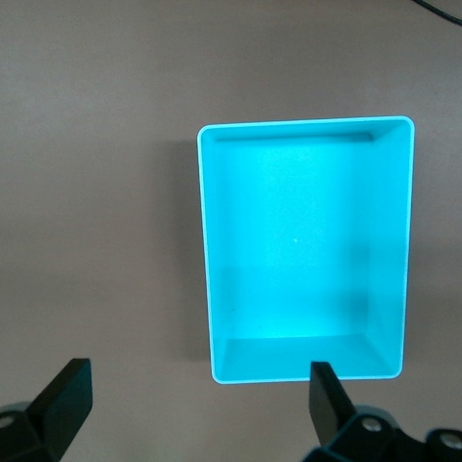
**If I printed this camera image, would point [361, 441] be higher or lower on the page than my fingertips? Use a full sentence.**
Point [361, 441] is lower in the camera image.

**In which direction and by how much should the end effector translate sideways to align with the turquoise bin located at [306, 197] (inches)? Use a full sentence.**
Centering the tool tip on the turquoise bin calls for a sideways translation of 4.9 inches to the right.

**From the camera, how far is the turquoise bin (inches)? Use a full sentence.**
The estimated depth of the turquoise bin from the camera is 20.9 inches.

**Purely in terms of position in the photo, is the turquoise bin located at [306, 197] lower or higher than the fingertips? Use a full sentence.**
The turquoise bin located at [306, 197] is higher in the photo.

